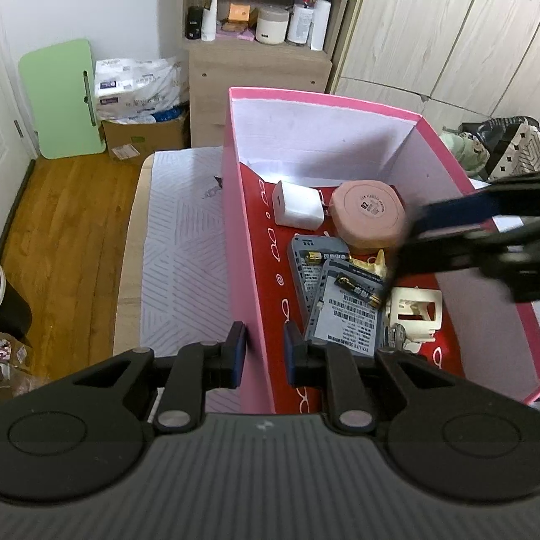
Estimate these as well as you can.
Q: What's the actual width across the white charger at (297, 204) in millimetres? Tell me briefly.
A: Around 48 mm, I'd say.
Q: Which sits closer to the camera, the green folding board at (61, 99) or the round pink case at (367, 215), in this frame? Tell me briefly.
A: Going with the round pink case.
Q: Tell me the distance from the camera to the bed sheet at (181, 249). [millimetres] Tell me briefly.
A: Approximately 277 mm.
